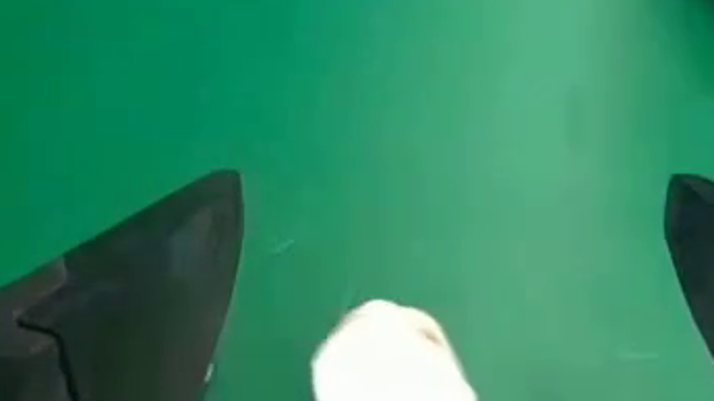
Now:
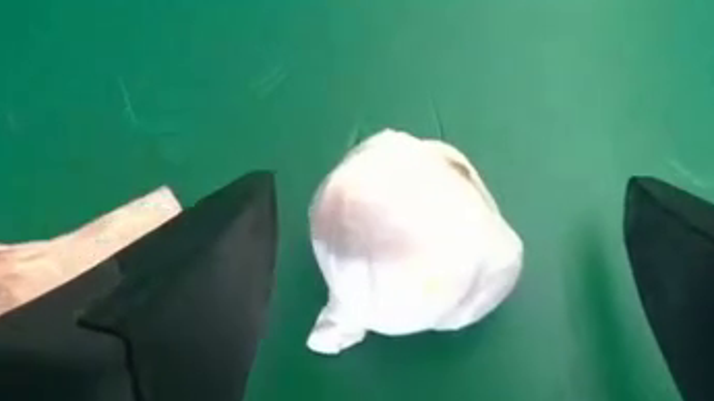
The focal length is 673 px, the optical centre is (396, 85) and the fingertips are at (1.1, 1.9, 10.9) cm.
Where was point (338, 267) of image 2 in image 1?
out of view
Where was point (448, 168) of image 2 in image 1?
[423, 338]
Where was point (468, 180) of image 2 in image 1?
[440, 347]
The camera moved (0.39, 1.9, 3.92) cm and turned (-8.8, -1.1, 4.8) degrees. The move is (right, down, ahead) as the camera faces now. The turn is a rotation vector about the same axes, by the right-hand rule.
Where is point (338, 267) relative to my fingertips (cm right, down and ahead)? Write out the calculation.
Match in image 1: out of view, so can't triangulate
Estimated depth ≈ 10.5 cm
Right of the camera = (x - centre x) · depth / focal length = (338 - 396) · 10.5 / 673 = -0.9 cm
Down from the camera = (y - centre y) · depth / focal length = (267 - 85) · 10.5 / 673 = 2.8 cm
Offset = (right, down, depth) - fingertips = (-0.9, 2.8, 10.5) - (1.1, 1.9, 10.9) = (-2.0, 0.9, -0.4) cm
If I closed now, would that point be between the fingertips? yes
